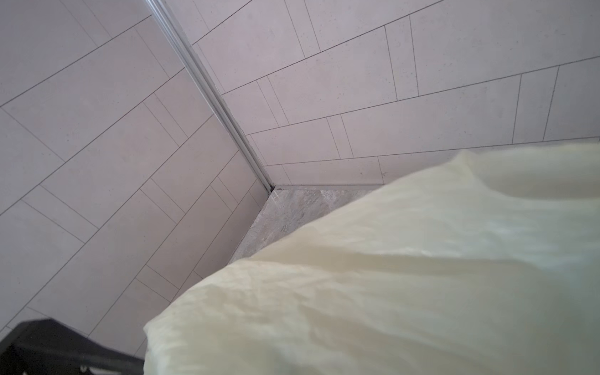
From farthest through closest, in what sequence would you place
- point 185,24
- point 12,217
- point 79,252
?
point 185,24 > point 79,252 > point 12,217

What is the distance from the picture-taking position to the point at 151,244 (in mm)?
572

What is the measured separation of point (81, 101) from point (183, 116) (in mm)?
220

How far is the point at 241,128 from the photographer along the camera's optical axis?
2.445 feet

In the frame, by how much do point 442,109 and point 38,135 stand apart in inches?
30.34

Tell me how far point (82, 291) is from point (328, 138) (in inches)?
25.79

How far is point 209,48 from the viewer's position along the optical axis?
0.60m

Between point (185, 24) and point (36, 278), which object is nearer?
point (36, 278)

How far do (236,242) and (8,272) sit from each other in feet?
1.71

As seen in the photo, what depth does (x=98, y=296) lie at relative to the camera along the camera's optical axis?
0.48 m

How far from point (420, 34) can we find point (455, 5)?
0.158 ft

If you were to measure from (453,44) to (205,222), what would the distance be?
0.67m

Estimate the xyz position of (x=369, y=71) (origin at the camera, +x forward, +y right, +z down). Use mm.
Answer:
(492, 129, -204)

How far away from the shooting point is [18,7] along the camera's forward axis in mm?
408

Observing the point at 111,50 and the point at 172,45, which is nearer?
the point at 111,50

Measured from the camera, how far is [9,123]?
39.0 centimetres

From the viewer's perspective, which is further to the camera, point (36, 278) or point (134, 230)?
point (134, 230)

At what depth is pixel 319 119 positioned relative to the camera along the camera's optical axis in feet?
2.00

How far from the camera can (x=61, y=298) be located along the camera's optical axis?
43.0cm

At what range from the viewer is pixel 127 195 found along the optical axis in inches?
20.97

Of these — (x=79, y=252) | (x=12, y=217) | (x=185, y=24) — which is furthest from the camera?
(x=185, y=24)

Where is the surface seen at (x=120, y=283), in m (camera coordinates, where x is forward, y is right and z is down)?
(0.513, -0.428, 0.213)

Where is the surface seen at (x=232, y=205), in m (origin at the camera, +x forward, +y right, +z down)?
(0.769, -0.228, 0.058)
